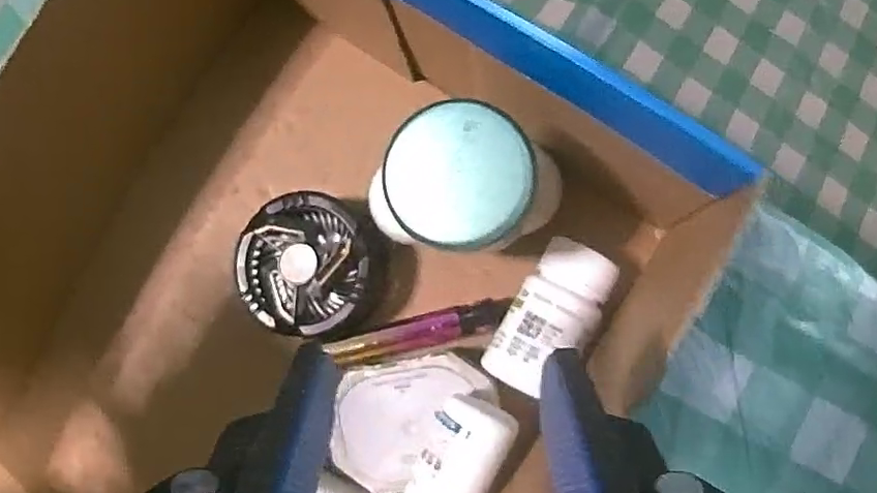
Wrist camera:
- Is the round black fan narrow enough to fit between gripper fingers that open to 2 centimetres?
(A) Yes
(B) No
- (B)
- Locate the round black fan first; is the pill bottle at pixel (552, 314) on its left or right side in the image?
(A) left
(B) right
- (B)
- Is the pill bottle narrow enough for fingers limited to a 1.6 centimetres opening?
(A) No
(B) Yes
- (A)
